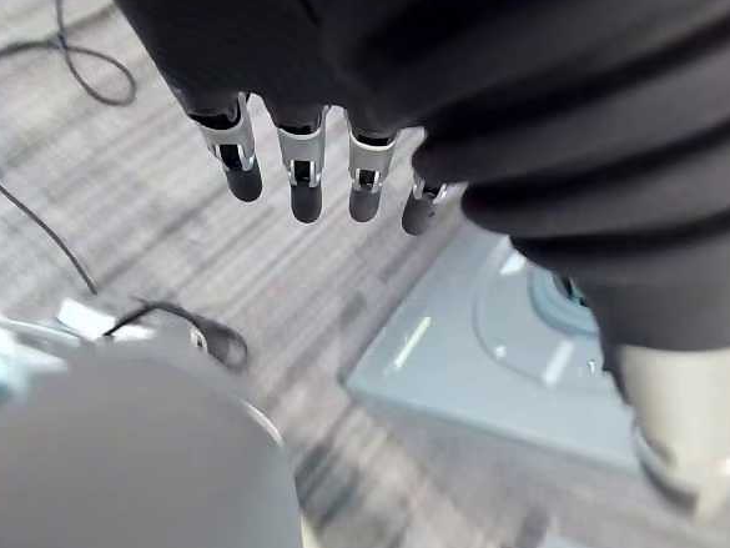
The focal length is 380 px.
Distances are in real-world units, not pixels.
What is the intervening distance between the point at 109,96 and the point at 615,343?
0.706m

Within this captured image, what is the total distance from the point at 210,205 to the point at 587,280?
0.608 m

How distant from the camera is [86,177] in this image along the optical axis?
0.550 m

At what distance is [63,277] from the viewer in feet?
1.712

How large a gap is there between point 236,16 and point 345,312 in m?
0.620

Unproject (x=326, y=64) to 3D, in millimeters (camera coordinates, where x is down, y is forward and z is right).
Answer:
(-42, 77, -8)

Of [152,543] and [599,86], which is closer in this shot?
[599,86]

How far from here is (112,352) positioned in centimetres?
21.7

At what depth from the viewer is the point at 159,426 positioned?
7.36 inches

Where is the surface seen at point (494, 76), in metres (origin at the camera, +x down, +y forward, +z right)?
(-0.033, 0.063, 0.022)

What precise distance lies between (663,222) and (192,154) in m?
0.657

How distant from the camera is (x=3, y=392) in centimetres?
20.8

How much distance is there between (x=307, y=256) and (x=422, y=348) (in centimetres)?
26.2

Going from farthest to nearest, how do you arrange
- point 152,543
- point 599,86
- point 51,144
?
point 51,144
point 152,543
point 599,86

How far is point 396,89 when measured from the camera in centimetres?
6.9

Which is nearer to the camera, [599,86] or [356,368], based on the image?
[599,86]

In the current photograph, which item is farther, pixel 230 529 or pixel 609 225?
pixel 230 529

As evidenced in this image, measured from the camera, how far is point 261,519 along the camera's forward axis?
19.5 centimetres

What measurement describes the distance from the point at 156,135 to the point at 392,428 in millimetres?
630

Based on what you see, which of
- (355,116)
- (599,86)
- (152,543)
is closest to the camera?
(599,86)

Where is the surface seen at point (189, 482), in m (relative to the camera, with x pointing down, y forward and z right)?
(0.097, 0.178, -0.082)

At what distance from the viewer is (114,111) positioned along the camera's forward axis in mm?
575

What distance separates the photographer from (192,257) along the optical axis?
0.589m
